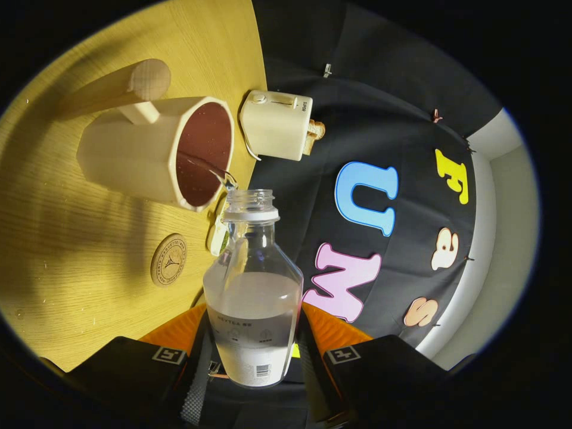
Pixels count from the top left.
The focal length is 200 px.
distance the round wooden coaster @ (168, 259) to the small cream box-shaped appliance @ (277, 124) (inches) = 14.6
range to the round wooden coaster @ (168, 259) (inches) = 8.7
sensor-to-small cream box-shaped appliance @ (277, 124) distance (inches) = 15.3
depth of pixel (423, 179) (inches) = 31.9
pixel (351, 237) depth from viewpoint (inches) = 29.3
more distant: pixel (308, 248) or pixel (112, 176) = pixel (308, 248)
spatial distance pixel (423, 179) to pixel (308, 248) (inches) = 28.6
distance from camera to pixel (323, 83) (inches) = 33.0
